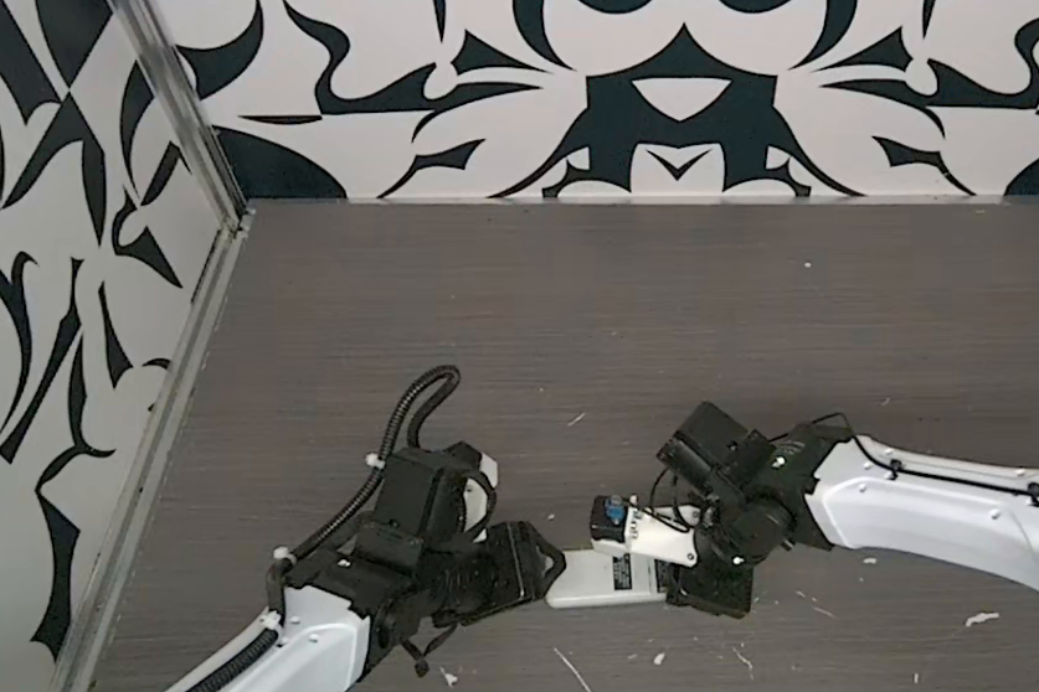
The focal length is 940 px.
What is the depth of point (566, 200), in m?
1.265
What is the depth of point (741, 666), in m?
0.862
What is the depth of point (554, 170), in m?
1.230
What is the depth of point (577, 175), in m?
1.247
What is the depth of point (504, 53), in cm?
110.4
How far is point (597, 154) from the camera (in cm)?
123.1
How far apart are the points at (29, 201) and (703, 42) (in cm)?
71.0
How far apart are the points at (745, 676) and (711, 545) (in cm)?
17.4
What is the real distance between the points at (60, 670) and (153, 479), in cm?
20.7
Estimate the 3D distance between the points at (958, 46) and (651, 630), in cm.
74.2
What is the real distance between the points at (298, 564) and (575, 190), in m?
0.720
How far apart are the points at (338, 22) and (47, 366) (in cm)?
47.1
